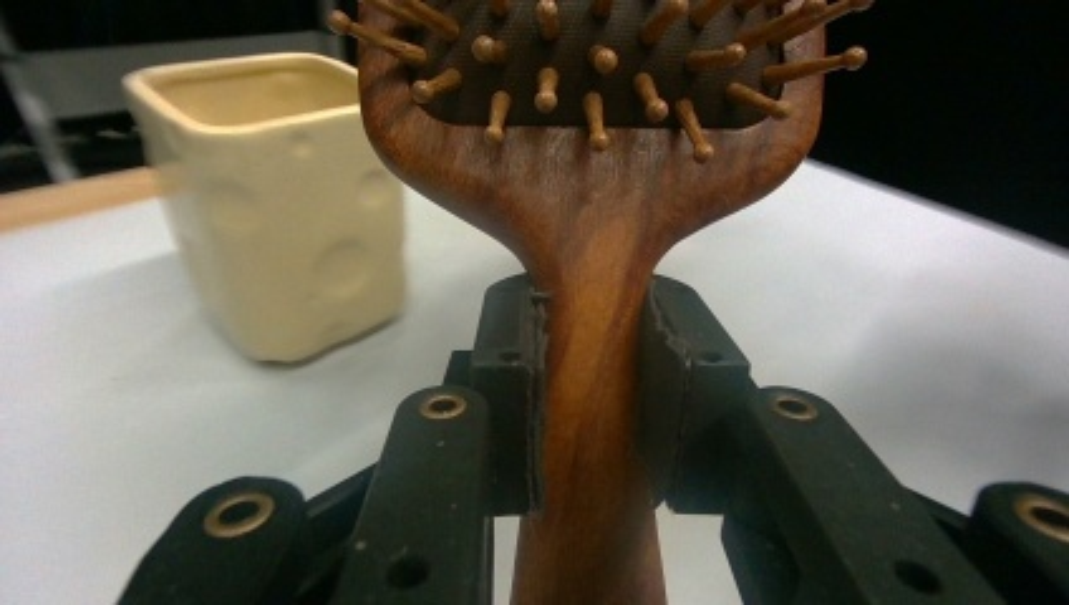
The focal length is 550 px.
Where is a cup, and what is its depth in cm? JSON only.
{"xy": [271, 200], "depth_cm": 19.5}
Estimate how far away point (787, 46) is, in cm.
8.6
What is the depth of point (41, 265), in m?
0.29
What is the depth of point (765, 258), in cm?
36.6
